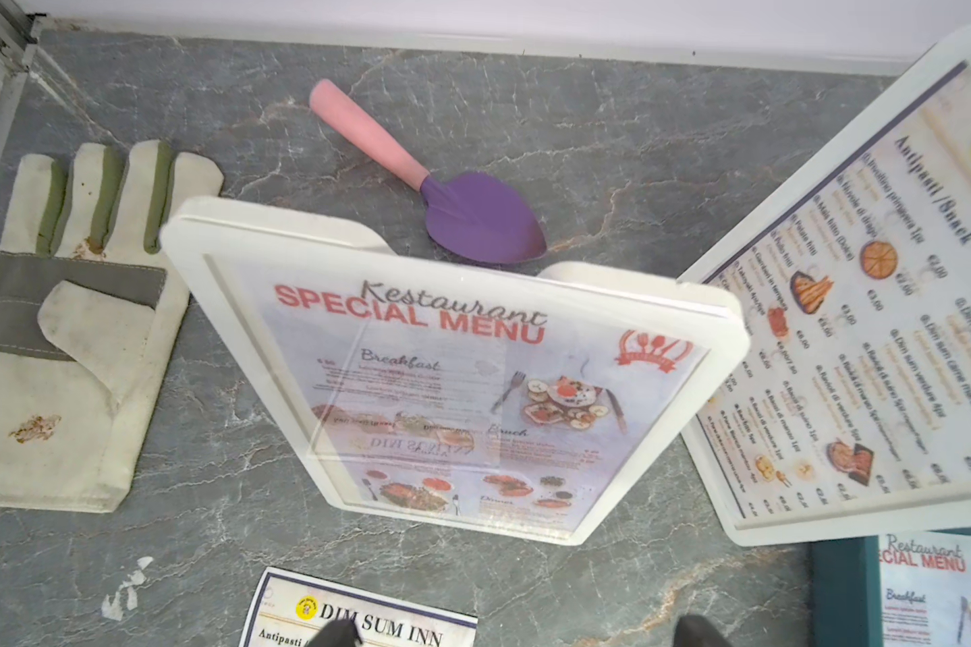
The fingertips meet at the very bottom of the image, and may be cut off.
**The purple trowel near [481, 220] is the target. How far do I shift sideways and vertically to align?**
The in-plane displacement between the gripper axis and the purple trowel near [481, 220] amounts to 20 millimetres left and 36 millimetres up.

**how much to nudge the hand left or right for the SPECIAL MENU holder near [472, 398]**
To be in line with the SPECIAL MENU holder near [472, 398], the fingertips should slide 13 millimetres left.

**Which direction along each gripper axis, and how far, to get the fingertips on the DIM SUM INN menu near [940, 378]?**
The displacement from the fingertips to the DIM SUM INN menu near [940, 378] in the end-effector frame is 184 millimetres right, 4 millimetres up and 112 millimetres forward.

